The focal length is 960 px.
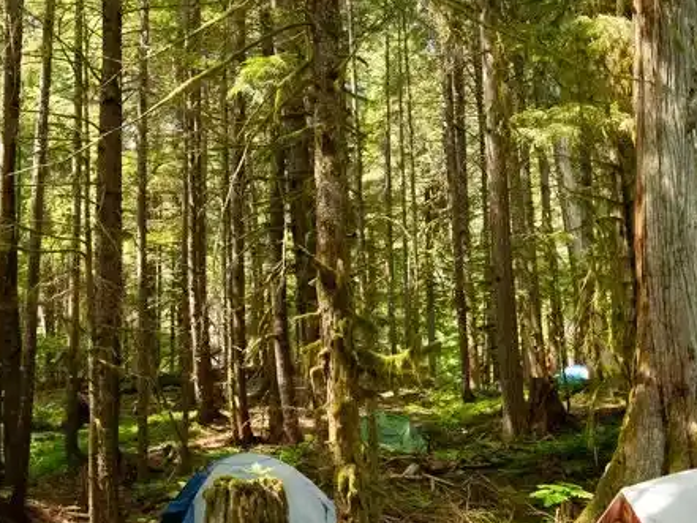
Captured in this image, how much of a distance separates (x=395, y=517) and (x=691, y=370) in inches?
157

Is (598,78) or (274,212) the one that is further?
(274,212)

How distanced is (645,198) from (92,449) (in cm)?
885

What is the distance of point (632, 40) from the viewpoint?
969 centimetres

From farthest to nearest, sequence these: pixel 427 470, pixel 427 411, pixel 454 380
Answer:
pixel 454 380
pixel 427 411
pixel 427 470

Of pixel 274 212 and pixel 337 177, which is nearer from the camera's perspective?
pixel 337 177

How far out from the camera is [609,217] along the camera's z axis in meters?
11.9

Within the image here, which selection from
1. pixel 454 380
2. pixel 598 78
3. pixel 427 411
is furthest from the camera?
pixel 454 380

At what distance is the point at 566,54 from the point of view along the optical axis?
10572 mm

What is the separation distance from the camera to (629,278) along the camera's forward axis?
11.4m

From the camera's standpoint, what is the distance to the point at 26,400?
15.1 metres

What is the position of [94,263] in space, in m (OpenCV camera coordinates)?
(-3.75, 0.04, 14.08)

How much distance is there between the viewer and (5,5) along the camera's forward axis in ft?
52.8

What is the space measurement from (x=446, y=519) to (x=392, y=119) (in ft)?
74.2

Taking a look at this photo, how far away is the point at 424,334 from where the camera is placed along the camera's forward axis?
3336cm

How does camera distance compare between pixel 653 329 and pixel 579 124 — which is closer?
pixel 653 329

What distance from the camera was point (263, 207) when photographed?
56.7 feet

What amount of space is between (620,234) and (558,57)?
2.58 meters

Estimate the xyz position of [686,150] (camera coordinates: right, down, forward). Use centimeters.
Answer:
(303, -98, 871)

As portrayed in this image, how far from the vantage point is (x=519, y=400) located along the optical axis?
16.1 meters

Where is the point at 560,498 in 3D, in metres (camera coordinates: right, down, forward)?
(2.31, 2.59, 10.29)

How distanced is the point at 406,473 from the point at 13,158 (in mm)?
8143

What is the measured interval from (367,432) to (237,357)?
860cm
